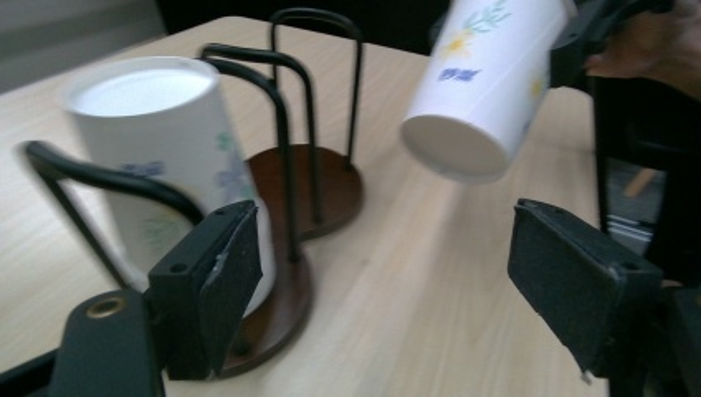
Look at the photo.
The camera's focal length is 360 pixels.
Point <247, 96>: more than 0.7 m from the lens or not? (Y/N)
N.
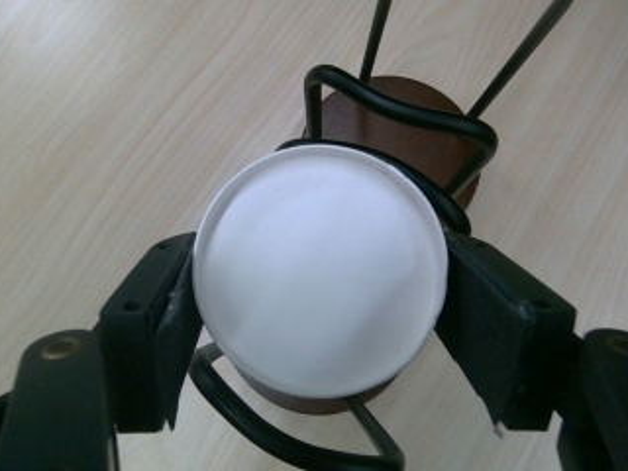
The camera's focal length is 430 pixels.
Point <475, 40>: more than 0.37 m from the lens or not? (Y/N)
N.
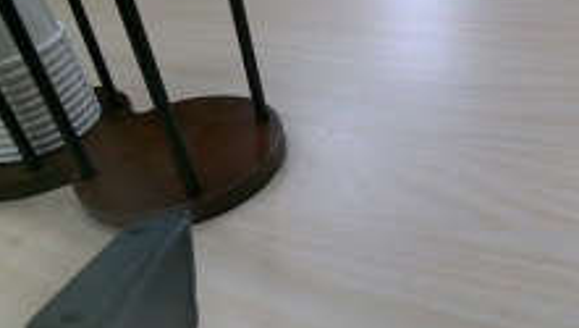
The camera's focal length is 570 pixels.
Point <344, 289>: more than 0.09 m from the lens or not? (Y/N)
Y.
